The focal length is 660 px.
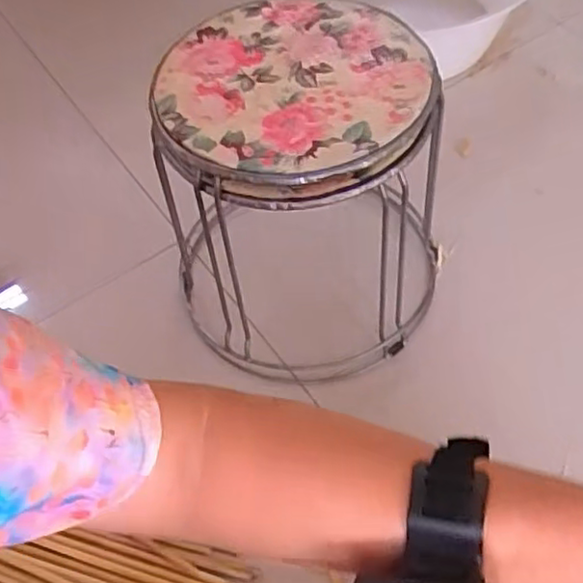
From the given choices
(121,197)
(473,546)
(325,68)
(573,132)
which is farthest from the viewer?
(121,197)

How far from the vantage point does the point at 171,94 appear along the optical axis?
655mm

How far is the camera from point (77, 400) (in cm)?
28.3

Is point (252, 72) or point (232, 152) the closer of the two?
point (232, 152)

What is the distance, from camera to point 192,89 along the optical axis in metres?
0.655

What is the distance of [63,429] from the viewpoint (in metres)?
0.275

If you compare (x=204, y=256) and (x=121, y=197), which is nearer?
(x=204, y=256)

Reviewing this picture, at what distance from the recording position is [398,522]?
321mm

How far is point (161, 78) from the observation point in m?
0.663

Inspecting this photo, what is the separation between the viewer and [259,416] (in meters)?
0.356

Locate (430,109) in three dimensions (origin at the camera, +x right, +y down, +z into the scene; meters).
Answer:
(0.132, -0.174, 0.631)

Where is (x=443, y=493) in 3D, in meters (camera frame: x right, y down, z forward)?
(0.072, 0.096, 0.313)

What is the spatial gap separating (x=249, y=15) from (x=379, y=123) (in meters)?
0.222

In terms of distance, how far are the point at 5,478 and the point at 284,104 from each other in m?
0.462

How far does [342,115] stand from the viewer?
0.624 metres

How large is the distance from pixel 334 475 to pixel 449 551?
65 millimetres

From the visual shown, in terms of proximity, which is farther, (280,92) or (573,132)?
(573,132)

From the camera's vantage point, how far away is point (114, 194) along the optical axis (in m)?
1.688

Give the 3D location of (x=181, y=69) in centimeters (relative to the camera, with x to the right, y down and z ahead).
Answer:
(-11.1, -22.4, 67.0)

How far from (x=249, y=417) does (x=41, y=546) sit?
1.576 ft

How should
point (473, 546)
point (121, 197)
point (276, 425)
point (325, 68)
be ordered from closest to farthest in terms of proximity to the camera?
1. point (473, 546)
2. point (276, 425)
3. point (325, 68)
4. point (121, 197)

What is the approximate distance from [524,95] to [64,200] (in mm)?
1160

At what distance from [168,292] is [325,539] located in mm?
611
